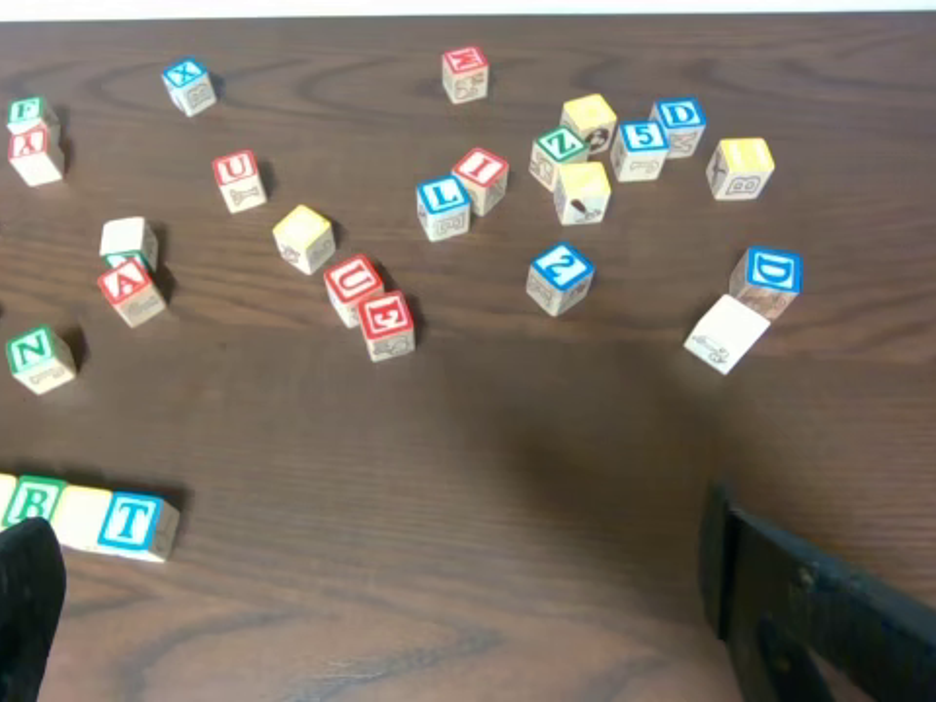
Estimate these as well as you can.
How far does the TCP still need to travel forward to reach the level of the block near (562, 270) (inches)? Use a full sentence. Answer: The axial distance from the jaws to the block near (562, 270) is 12.5 inches.
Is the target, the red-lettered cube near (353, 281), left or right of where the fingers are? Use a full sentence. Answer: In the photo, the red-lettered cube near (353, 281) is found to the left of the gripper.
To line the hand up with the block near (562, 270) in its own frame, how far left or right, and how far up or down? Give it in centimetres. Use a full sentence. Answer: In gripper coordinates, pointing the fingers straight at the block near (562, 270) calls for a shift of 11.7 centimetres right and 5.1 centimetres down.
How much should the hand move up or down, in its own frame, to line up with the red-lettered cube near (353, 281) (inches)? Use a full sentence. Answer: For the arm to point straight at the red-lettered cube near (353, 281), its up/down shift in the gripper's own frame is 2.4 inches down.
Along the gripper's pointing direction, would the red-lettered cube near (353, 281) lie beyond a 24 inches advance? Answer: no
